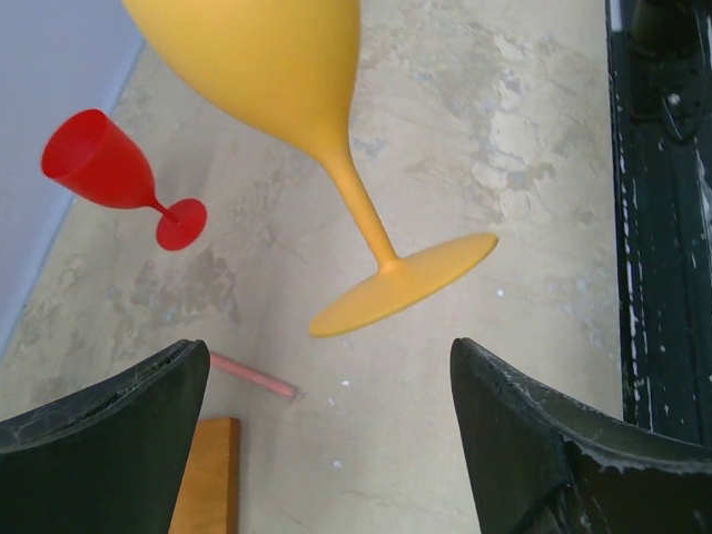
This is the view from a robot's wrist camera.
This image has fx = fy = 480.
Estimate the camera's range to the spot at (299, 225). I need it in cm. Format: JSON
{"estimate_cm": 54.2}
How long would a straight line from the spot at (656, 105) to the spot at (502, 393) be? I need it in cm. Format: JSON
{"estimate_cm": 47.7}
the depth at the spot at (500, 175)? I need it in cm. Format: JSON
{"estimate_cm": 49.1}
